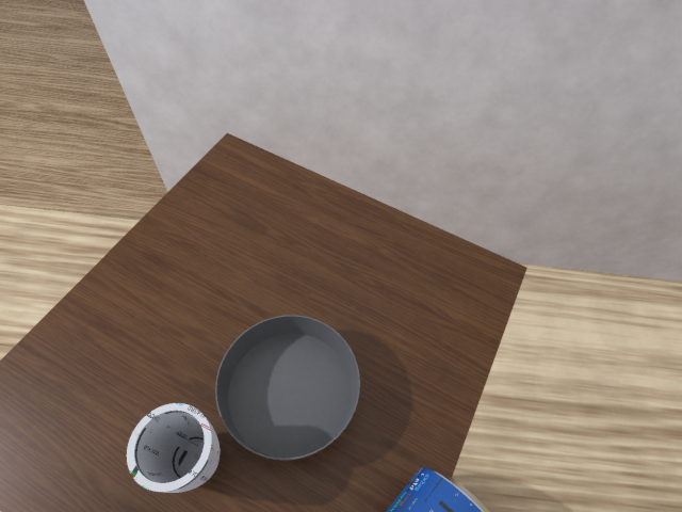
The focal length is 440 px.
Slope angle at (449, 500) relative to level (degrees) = 21
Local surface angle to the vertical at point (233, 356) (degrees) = 7
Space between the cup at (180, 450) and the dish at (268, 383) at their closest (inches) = 0.3
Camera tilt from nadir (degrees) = 32
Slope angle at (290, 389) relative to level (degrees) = 0
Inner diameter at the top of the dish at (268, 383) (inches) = 4.6
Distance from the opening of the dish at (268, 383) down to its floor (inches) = 1.2
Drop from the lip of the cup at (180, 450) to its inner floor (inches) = 3.0
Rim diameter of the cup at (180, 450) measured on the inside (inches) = 1.8
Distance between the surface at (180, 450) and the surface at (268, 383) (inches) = 3.4
